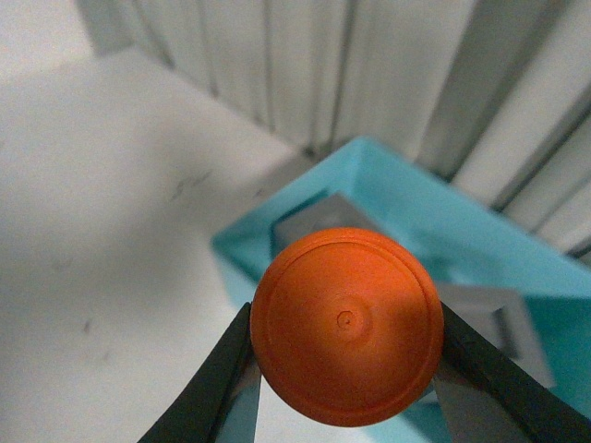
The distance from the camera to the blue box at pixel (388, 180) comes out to 443 millimetres.
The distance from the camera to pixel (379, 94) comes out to 402 millimetres.
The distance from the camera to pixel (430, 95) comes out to 372 millimetres.
